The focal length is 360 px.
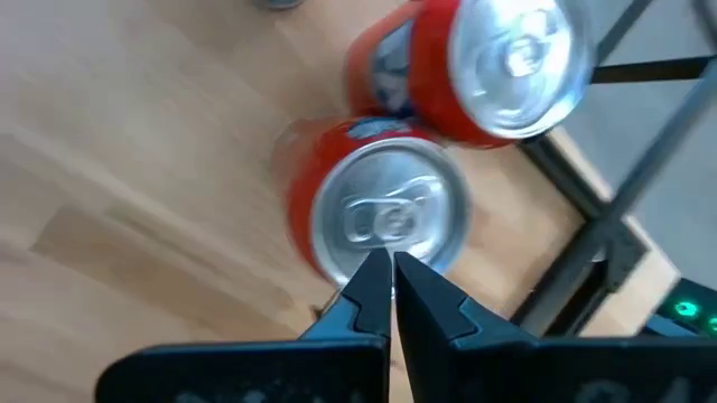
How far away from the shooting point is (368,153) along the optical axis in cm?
12.2

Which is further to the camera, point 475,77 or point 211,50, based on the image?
point 211,50

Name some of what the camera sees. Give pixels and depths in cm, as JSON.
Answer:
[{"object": "upright red can", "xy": [375, 213], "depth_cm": 12.7}]

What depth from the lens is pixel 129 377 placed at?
0.034 m

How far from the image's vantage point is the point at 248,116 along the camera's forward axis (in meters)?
0.213

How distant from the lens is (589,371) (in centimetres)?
3.5

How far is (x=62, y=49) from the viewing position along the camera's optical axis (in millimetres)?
179

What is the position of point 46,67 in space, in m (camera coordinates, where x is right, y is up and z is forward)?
(-0.159, 0.068, 0.179)

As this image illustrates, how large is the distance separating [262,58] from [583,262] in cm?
35.4

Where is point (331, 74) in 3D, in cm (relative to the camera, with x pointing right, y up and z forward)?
(-2.1, 7.9, 22.1)

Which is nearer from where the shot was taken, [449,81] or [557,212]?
[449,81]

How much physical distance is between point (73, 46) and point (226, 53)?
73 mm

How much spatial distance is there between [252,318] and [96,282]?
0.111m

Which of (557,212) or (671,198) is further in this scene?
(671,198)

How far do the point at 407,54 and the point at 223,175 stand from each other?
0.137m

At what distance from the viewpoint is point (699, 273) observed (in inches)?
75.14

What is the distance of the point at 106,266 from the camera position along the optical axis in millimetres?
248

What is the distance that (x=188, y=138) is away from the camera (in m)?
0.206
